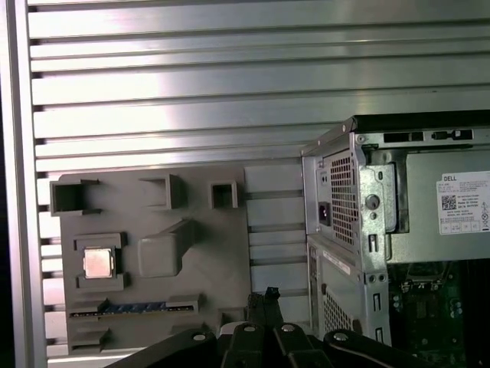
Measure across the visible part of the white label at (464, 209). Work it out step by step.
Actual size ~ 4.2 cm
Edges: (462, 173), (466, 233)
Size in the image = sqrt((466 - 462)**2 + (233 - 173)**2) = 60 px
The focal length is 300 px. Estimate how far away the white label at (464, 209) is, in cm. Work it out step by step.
Distance from the camera = focal length * actual size / size in the image = 300 * 4.2 / 60 = 21.0 cm
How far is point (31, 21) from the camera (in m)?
0.363
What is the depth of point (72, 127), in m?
0.363
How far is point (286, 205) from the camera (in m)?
0.367
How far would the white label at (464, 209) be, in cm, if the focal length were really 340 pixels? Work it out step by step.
Distance from the camera = focal length * actual size / size in the image = 340 * 4.2 / 60 = 23.8 cm
